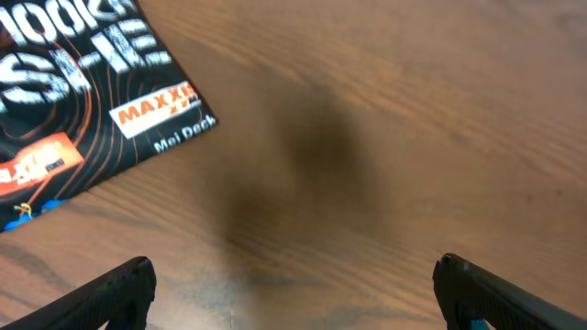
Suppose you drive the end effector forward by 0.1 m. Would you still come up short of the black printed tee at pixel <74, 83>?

yes

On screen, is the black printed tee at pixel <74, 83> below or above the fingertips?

above

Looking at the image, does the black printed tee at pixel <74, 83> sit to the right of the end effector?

no

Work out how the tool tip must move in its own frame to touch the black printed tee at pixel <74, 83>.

left by 0.183 m, up by 0.025 m, forward by 0.179 m

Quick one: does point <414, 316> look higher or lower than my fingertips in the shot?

lower

